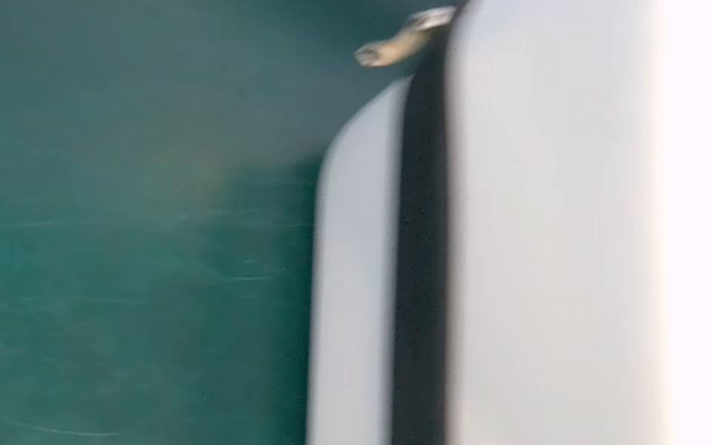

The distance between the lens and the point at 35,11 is 236 mm.
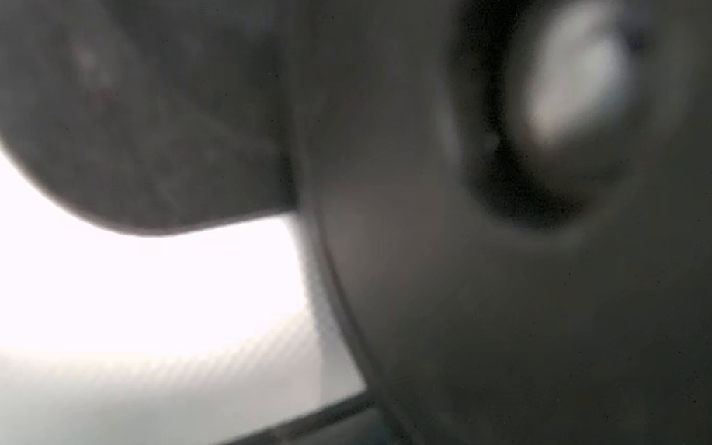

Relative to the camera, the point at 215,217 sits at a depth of 56 mm.
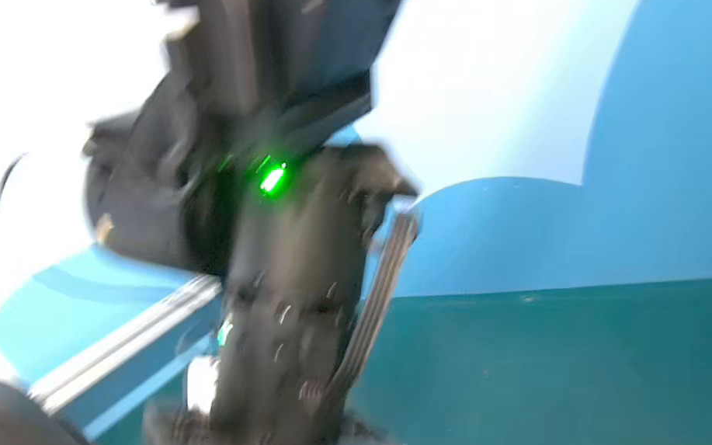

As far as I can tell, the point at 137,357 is 604 mm from the camera.
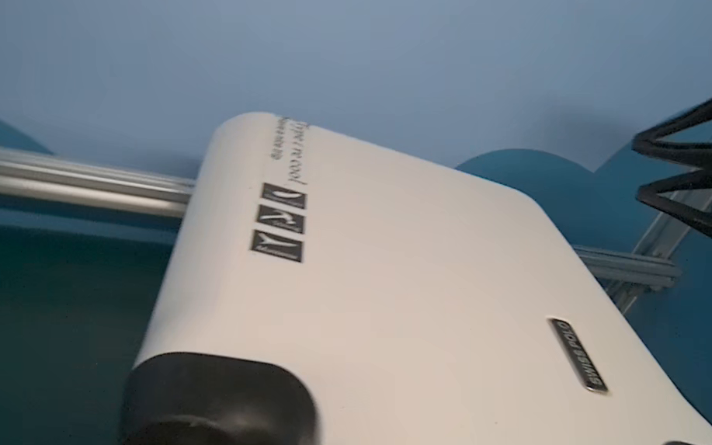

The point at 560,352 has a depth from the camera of 267 mm.
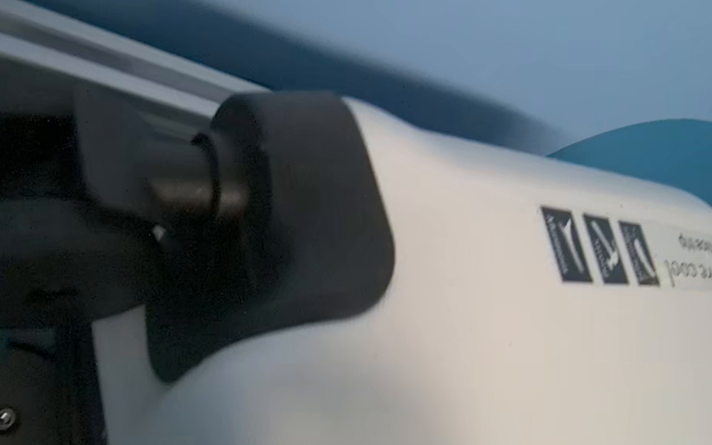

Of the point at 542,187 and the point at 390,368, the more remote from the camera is the point at 542,187.
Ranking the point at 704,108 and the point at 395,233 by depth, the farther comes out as the point at 704,108.
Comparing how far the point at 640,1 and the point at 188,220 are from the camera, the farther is the point at 640,1.
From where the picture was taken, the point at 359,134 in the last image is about 159 mm away.
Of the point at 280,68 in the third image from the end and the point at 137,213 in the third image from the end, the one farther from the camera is the point at 137,213 in the third image from the end.
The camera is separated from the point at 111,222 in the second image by 50 mm.
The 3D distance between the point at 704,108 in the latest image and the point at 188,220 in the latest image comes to 498 mm.
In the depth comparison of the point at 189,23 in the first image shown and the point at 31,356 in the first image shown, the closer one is the point at 31,356 in the first image shown.
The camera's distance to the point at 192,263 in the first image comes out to 254 mm.
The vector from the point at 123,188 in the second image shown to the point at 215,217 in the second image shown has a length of 9 mm.
